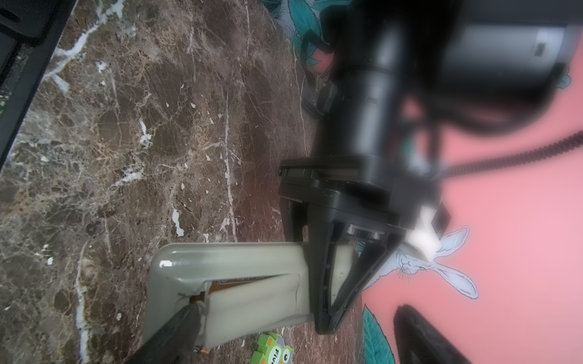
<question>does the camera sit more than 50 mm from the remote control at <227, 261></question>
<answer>Yep.</answer>
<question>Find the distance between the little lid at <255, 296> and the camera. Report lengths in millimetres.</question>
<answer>Approx. 120 mm.</answer>
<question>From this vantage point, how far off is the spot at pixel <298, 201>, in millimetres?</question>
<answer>Approx. 160 mm.</answer>
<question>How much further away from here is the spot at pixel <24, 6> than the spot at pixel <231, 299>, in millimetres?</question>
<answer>Approx. 86 mm.</answer>
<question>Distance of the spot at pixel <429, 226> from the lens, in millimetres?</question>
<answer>Approx. 182 mm.</answer>
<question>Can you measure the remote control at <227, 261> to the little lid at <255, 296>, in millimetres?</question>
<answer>Approx. 23 mm.</answer>
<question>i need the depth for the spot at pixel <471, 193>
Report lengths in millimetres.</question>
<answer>Approx. 609 mm.</answer>
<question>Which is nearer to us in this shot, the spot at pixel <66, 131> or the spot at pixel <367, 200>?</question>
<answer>The spot at pixel <367, 200>.</answer>
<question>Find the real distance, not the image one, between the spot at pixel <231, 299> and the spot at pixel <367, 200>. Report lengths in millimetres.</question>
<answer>Approx. 85 mm.</answer>
